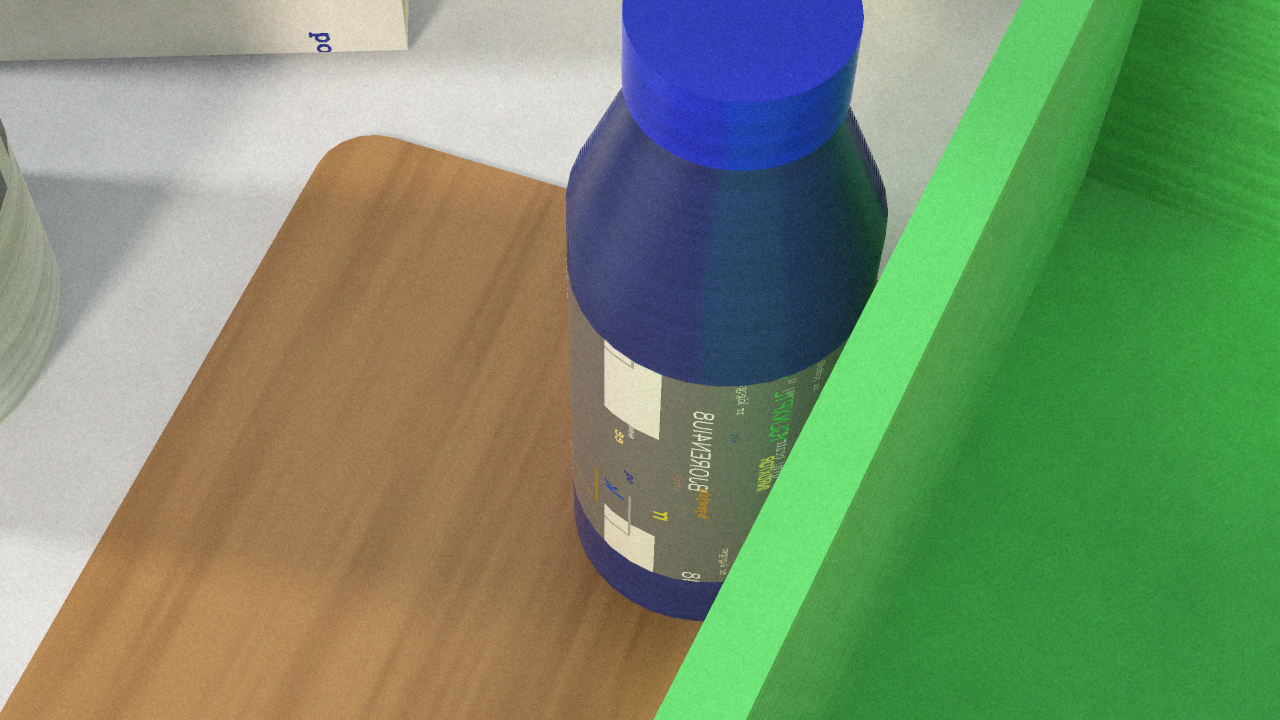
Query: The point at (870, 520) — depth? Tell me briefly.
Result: Its depth is about 24.0 cm.
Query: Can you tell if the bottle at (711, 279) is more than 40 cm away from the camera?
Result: No
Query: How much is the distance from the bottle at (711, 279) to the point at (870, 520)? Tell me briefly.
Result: I'd say 3.9 cm.
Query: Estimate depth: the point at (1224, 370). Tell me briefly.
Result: Close to 36.0 cm.
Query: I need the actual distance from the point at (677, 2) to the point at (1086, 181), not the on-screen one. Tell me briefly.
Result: About 16.6 cm apart.
